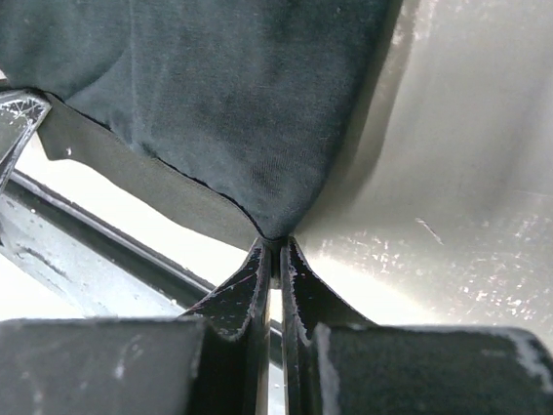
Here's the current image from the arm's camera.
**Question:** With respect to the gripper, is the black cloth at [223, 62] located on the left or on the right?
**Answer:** Looks like left.

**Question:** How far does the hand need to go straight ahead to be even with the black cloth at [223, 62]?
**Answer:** The black cloth at [223, 62] is 27 mm ahead.

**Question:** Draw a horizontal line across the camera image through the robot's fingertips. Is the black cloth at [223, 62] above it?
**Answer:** Yes.

